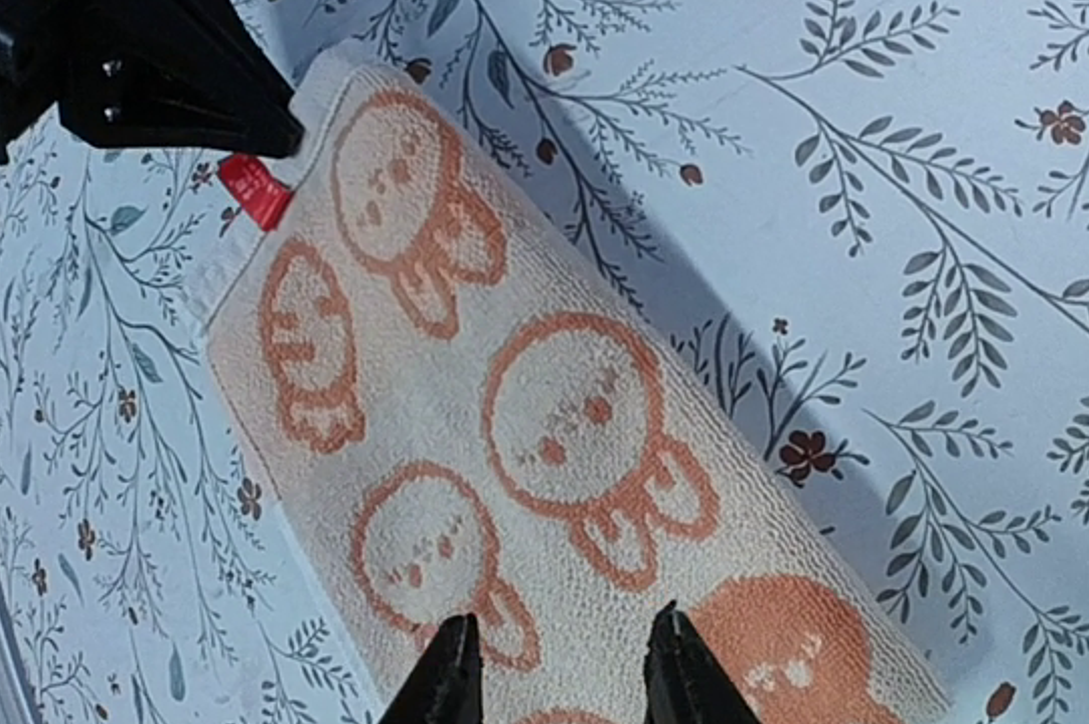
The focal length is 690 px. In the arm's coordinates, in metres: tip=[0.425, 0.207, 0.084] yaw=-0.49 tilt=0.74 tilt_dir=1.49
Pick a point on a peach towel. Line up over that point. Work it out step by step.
Peach towel: at (474, 437)
Going straight down, the gripper lands at: (652, 572)
Offset right in the image ≈ -0.045 m
Offset up in the image ≈ 0.033 m
Image right, in the arm's axes = (cos(yaw), sin(yaw)) = (cos(-0.49), sin(-0.49)) = (0.882, -0.471)
Image up, in the arm's axes = (-sin(yaw), cos(yaw)) = (0.471, 0.882)
Move = offset right · image right + offset up · image up = -0.045 · (0.882, -0.471) + 0.033 · (0.471, 0.882) = (-0.024, 0.050) m
New position = tip + move = (0.425, 0.207) + (-0.024, 0.050) = (0.401, 0.257) m
Length of the move = √((-0.024)² + 0.050²) = 0.055 m
Lined up to begin with (within 0.02 m)? 0.055 ≥ 0.02, so no
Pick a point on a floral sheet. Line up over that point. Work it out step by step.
Floral sheet: at (840, 79)
Going straight down, the gripper lands at: (652, 572)
Offset right in the image ≈ 0.058 m
Offset up in the image ≈ 0.124 m
Image right, in the arm's axes = (cos(yaw), sin(yaw)) = (cos(-0.49), sin(-0.49)) = (0.882, -0.471)
Image up, in the arm's axes = (-sin(yaw), cos(yaw)) = (0.471, 0.882)
Move = offset right · image right + offset up · image up = 0.058 · (0.882, -0.471) + 0.124 · (0.471, 0.882) = (0.110, 0.082) m
New position = tip + move = (0.425, 0.207) + (0.110, 0.082) = (0.535, 0.289) m
Length of the move = √(0.110² + 0.082²) = 0.137 m
Lined up to begin with (within 0.02 m)? 0.137 ≥ 0.02, so no
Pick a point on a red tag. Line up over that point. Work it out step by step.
Red tag: at (262, 196)
Going straight down, the gripper lands at: (652, 572)
Offset right in the image ≈ -0.123 m
Offset up in the image ≈ 0.111 m
Image right, in the arm's axes = (cos(yaw), sin(yaw)) = (cos(-0.49), sin(-0.49)) = (0.882, -0.471)
Image up, in the arm's axes = (-sin(yaw), cos(yaw)) = (0.471, 0.882)
Move = offset right · image right + offset up · image up = -0.123 · (0.882, -0.471) + 0.111 · (0.471, 0.882) = (-0.056, 0.156) m
New position = tip + move = (0.425, 0.207) + (-0.056, 0.156) = (0.369, 0.363) m
Length of the move = √((-0.056)² + 0.156²) = 0.166 m
Lined up to begin with (within 0.02 m)? 0.166 ≥ 0.02, so no
